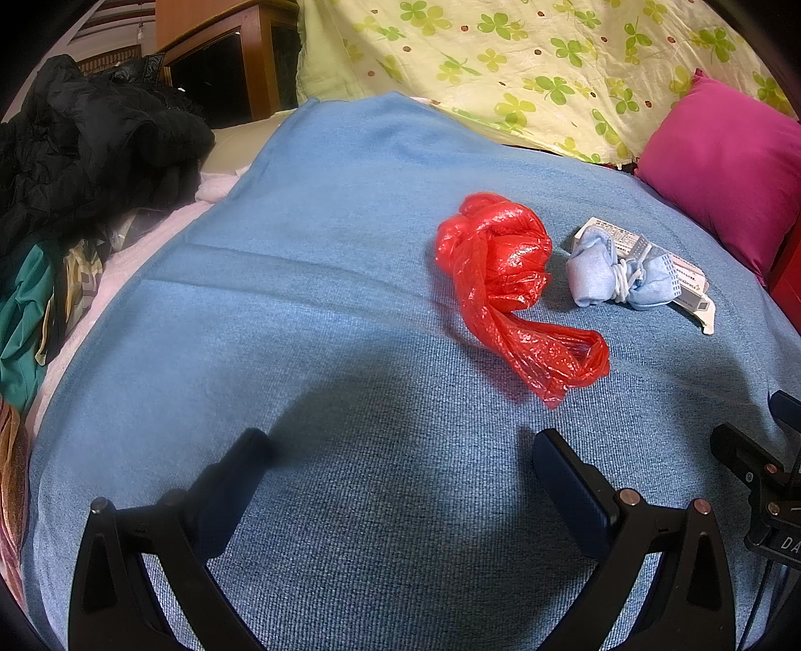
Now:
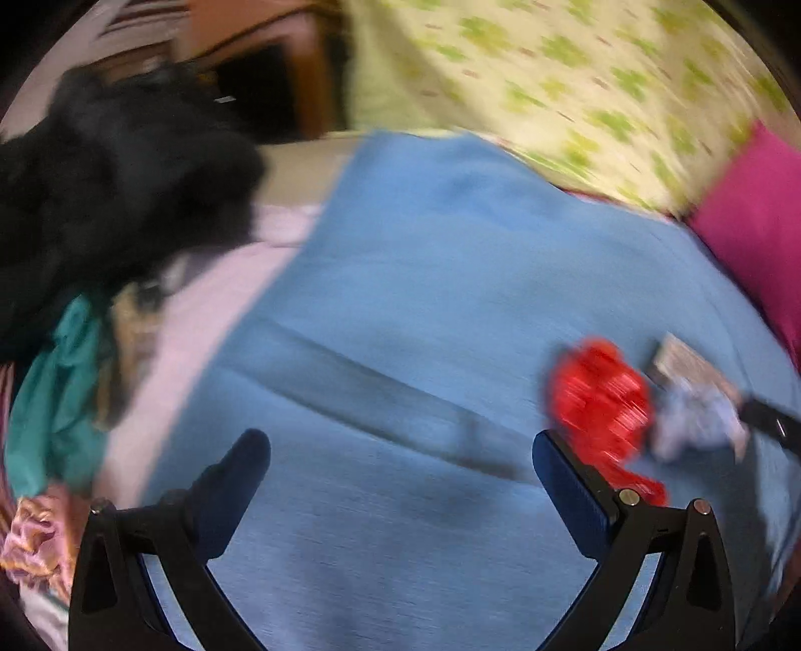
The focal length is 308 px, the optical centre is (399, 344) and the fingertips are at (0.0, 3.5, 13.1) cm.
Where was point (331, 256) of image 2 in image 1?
[253, 195]
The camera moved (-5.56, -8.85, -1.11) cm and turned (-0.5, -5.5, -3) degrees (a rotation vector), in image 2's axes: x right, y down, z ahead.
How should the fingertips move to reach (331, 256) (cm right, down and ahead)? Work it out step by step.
Same point in image 1: (253, 195)
Lens distortion: too large to triangulate
Estimated depth ≈ 32.5 cm
Right of the camera ≈ -7.5 cm
Down from the camera ≈ -9.7 cm
From the fingertips = (right, down, depth) - fingertips = (-7.5, -9.7, 32.5) - (0.0, 3.5, 13.1) = (-7.5, -13.2, 19.4) cm
Between the fingers? no
